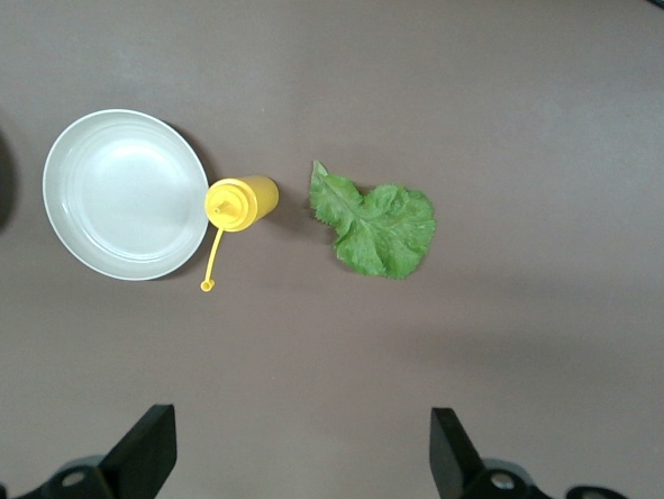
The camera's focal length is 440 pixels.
**Please compute the straight-line distance between the surface at column 96, row 82 and the surface at column 356, row 478. A rough figure will do.**
Straight line: 604 mm.

**Please compute the straight-line distance between the surface at column 276, row 84 and the surface at column 509, row 87. A rough figure will do.**
Straight line: 261 mm.

**Please compute the straight-line distance between the surface at column 425, row 407 and the surface at column 60, row 273. A rough figure will do.**
Straight line: 504 mm.

